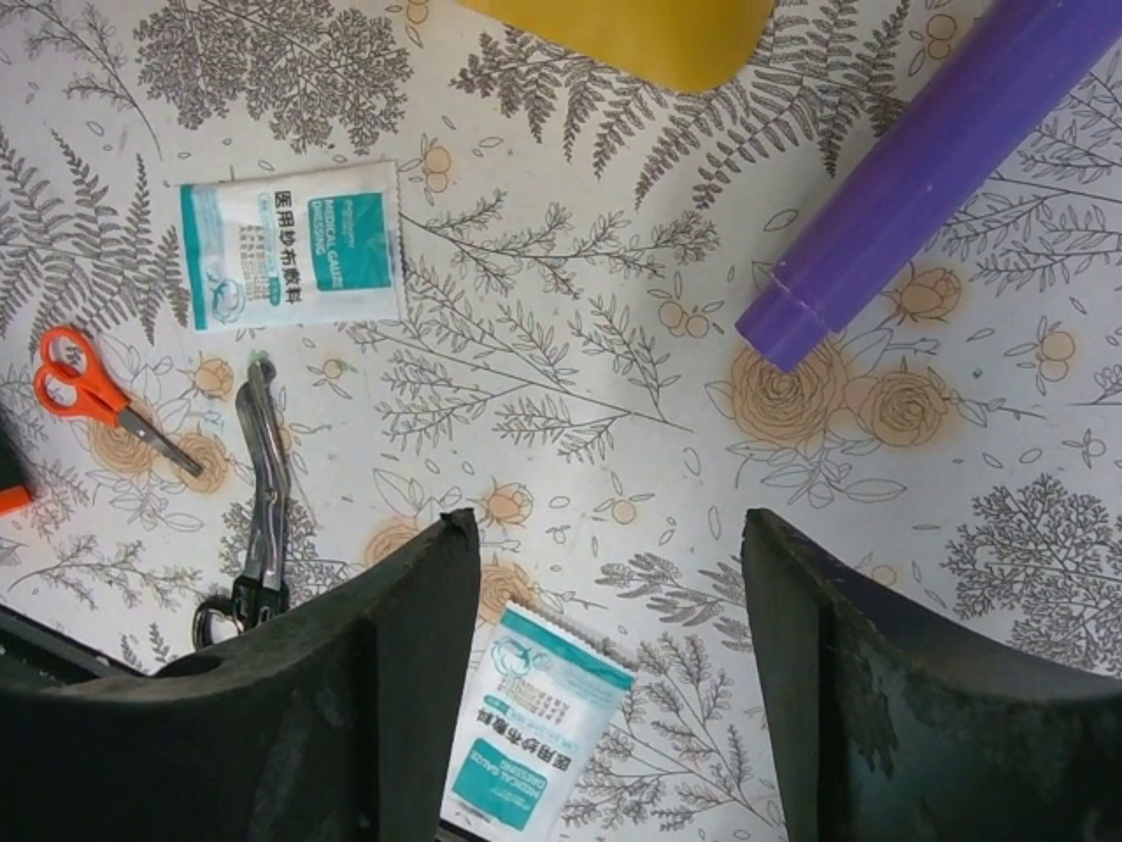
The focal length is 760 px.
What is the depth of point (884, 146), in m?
0.230
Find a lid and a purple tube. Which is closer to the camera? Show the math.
Lid: pixel (4, 500), depth ≈ 33.8 cm
Purple tube: pixel (1042, 39), depth ≈ 20.8 cm
Compare the depths: 20.8 < 33.8
Closer: purple tube
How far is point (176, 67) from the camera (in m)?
0.300
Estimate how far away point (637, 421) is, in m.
0.286
